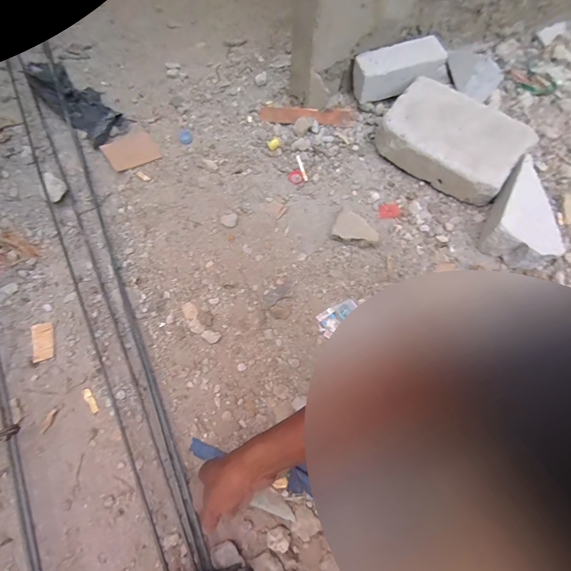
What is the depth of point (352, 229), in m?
0.651
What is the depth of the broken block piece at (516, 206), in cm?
65.7
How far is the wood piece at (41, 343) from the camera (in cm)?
58.5
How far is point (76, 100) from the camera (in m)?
0.778
